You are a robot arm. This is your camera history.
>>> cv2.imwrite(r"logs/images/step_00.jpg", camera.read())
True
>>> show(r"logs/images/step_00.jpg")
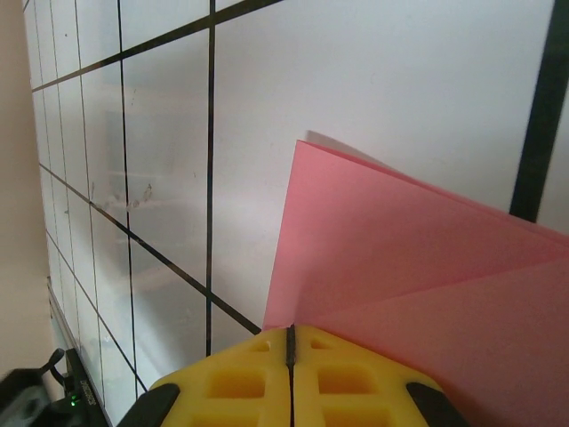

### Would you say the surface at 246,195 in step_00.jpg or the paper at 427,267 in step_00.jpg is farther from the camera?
I think the surface at 246,195 in step_00.jpg.

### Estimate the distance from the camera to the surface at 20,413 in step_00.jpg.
That's 12.2 centimeters.

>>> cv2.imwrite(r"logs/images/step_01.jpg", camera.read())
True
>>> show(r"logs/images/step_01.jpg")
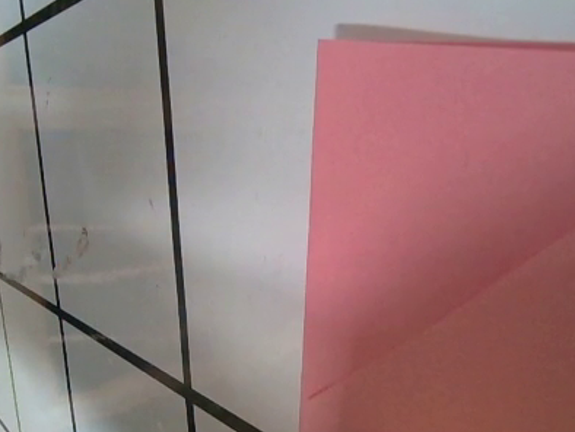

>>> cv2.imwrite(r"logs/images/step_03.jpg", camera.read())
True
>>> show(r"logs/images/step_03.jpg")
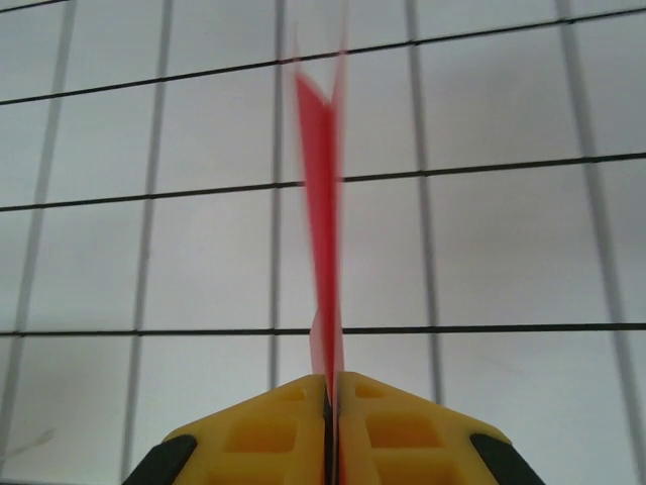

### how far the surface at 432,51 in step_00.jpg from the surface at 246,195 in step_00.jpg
Just about 6.7 centimeters.

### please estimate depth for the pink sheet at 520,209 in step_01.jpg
It's 6.4 centimeters away.

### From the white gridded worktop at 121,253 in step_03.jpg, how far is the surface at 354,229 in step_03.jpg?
About 17.3 centimeters, straight-line.

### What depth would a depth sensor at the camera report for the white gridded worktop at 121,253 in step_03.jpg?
Somewhere near 29.3 centimeters.

